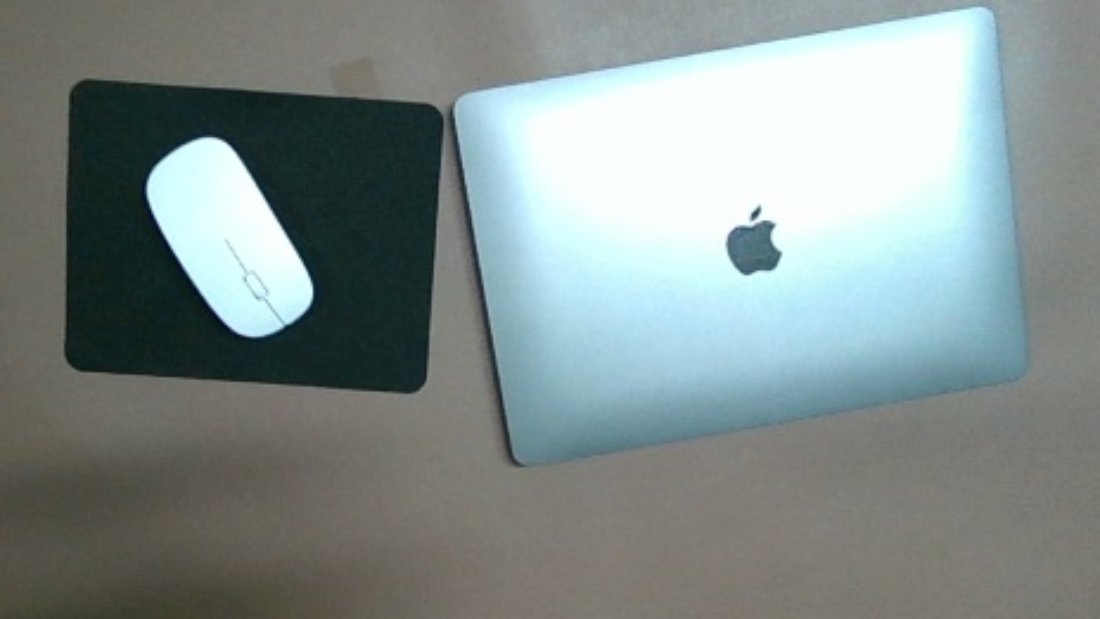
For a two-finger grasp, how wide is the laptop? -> Close to 210 millimeters.
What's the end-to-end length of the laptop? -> Maybe 302 millimeters.
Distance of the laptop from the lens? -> Approximately 514 millimeters.
